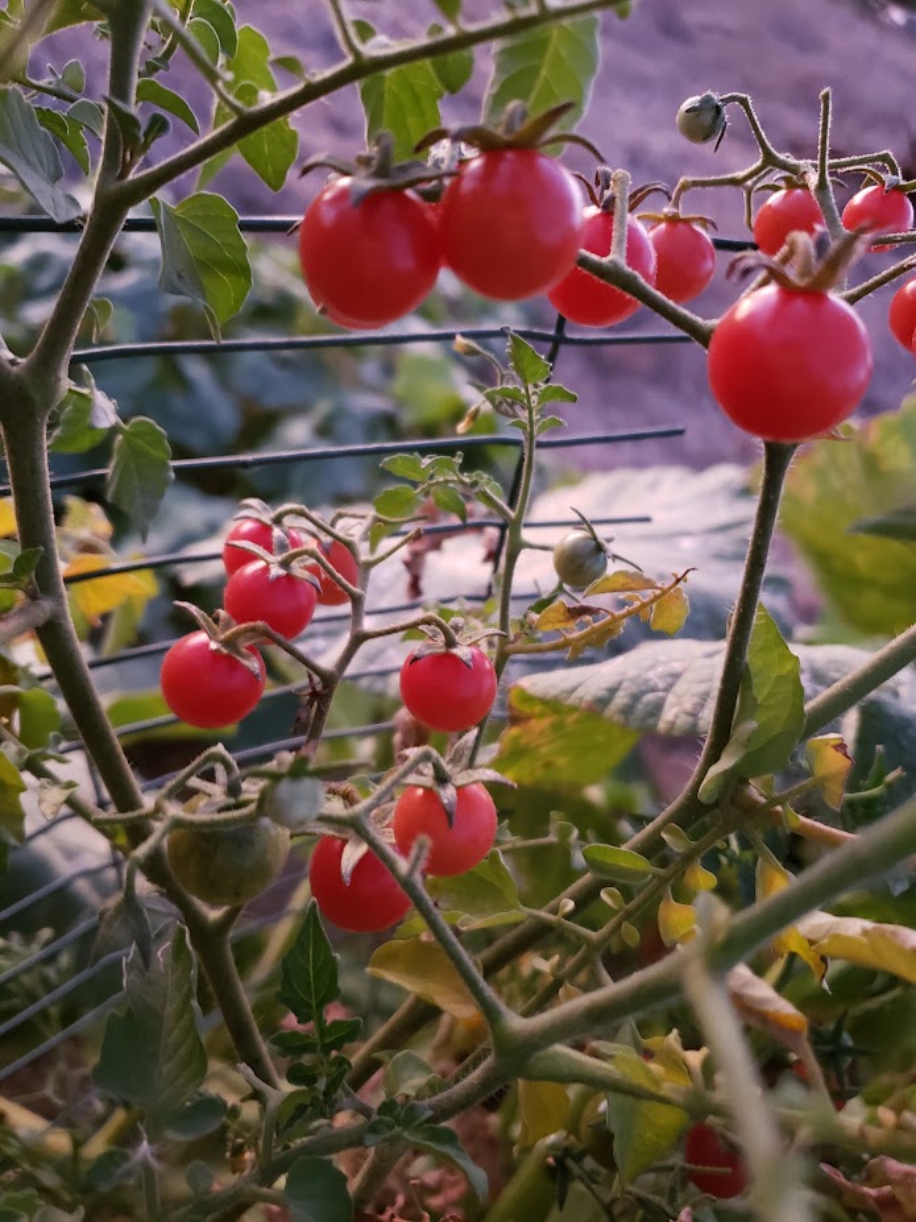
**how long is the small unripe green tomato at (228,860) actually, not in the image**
approximately 1.5 cm

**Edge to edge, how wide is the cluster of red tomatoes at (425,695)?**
approximately 5.2 cm

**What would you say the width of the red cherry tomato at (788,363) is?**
approximately 1.8 cm

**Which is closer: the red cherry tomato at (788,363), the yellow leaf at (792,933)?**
the red cherry tomato

